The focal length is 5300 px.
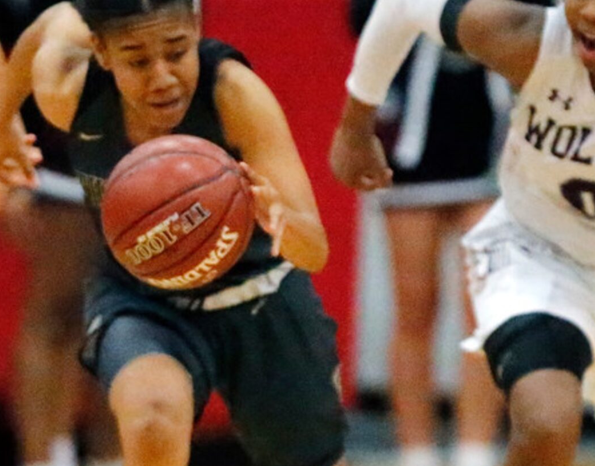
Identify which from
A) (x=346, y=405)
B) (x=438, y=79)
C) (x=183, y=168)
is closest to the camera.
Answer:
(x=183, y=168)

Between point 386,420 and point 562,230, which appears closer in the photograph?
point 562,230

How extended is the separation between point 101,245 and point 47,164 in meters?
6.13

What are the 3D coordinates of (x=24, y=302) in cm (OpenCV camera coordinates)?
(-92, 23, 1775)

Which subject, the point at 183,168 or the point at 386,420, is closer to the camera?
the point at 183,168

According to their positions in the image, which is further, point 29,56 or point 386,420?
point 386,420

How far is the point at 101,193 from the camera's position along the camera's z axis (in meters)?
10.7

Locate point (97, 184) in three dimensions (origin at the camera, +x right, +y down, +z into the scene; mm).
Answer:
(-407, -100, 10801)

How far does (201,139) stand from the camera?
1029 centimetres

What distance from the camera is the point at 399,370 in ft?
60.1

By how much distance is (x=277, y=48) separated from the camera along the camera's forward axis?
20502 millimetres

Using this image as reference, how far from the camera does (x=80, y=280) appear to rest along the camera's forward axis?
58.6ft

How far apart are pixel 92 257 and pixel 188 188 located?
25.6 ft

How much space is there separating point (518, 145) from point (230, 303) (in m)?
1.13

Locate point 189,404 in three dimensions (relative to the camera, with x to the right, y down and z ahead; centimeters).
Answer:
(-21, 33, 1031)

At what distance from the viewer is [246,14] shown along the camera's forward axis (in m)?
20.3

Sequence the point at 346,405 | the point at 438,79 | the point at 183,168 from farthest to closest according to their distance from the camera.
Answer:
1. the point at 346,405
2. the point at 438,79
3. the point at 183,168

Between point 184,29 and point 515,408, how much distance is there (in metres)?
1.14

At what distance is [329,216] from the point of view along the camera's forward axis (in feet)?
68.0

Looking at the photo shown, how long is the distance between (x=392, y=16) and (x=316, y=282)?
29.4 ft

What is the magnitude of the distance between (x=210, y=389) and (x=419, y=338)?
761 cm

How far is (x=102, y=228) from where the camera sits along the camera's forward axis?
10.2 meters

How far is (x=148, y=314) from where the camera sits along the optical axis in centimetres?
1067
